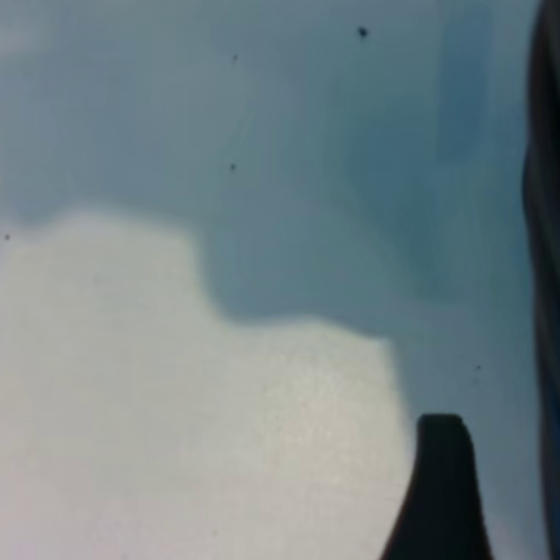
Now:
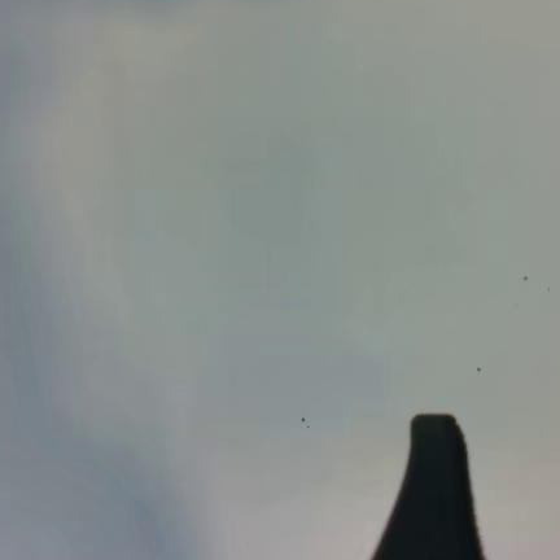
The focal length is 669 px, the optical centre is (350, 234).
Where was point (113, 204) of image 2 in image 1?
out of view
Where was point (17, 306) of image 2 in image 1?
out of view
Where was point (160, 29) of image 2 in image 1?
out of view
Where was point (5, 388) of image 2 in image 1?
out of view
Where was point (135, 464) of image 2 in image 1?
out of view
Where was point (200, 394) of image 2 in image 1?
out of view
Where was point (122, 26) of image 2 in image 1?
out of view
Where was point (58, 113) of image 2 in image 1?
out of view
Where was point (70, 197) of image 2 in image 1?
out of view
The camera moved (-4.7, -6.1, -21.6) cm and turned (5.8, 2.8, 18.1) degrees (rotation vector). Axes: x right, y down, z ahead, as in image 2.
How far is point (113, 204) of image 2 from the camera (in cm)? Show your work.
Match in image 1: out of view, so can't triangulate
Depth ≈ 30.2 cm
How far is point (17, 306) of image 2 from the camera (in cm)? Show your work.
Match in image 1: out of view, so can't triangulate
Depth ≈ 30.2 cm
